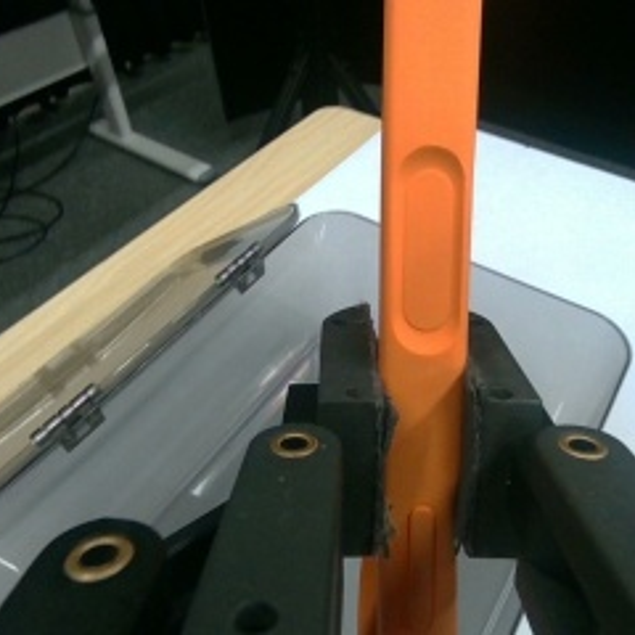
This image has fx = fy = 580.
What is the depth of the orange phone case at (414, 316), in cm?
8.2
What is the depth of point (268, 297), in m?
0.31
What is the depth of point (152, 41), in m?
2.21
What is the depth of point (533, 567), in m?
0.07
